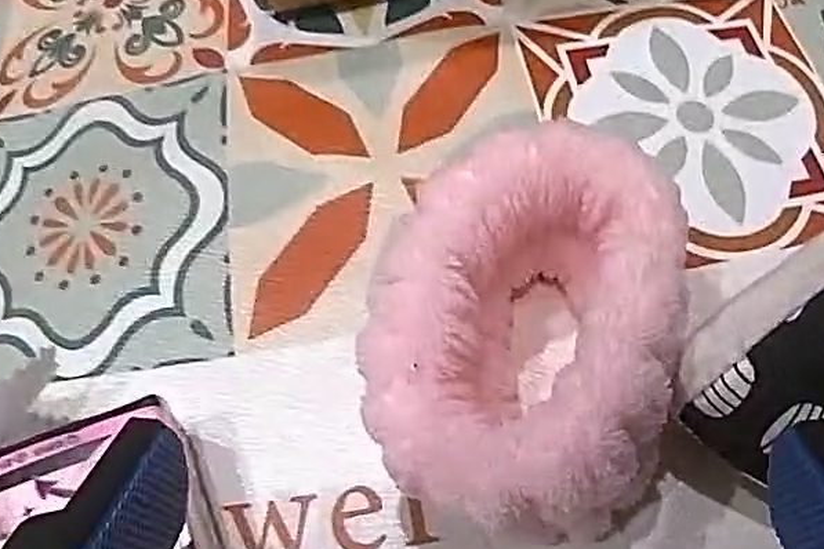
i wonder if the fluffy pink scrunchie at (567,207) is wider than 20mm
Yep

